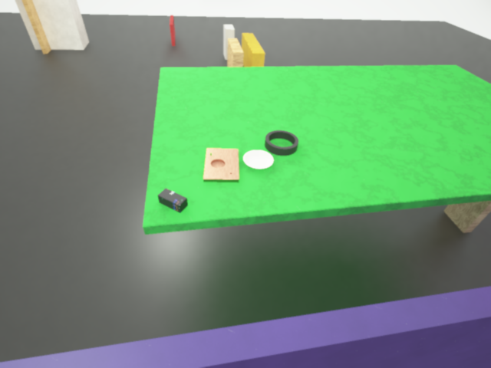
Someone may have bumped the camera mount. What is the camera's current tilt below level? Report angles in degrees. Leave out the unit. 43
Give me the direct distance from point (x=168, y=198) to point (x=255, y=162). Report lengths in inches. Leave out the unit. 10.1
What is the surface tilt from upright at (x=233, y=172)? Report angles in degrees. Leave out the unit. 90
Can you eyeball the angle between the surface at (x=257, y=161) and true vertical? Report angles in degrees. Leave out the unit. 90
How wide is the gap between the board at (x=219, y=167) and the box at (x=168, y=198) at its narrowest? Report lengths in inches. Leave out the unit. 3.3
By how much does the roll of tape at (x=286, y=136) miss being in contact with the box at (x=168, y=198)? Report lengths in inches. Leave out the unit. 11.5
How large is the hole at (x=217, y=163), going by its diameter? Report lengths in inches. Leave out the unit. 1.5
